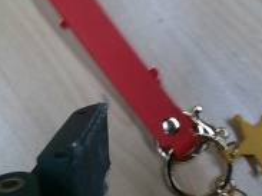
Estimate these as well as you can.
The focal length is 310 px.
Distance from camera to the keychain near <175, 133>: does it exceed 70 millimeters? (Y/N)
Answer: Y
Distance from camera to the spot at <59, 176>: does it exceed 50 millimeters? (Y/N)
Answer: Y
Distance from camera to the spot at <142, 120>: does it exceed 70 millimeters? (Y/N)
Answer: Y
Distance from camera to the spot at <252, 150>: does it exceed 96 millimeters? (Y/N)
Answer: Y
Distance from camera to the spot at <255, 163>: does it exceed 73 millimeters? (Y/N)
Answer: Y
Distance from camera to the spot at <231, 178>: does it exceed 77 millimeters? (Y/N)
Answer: Y
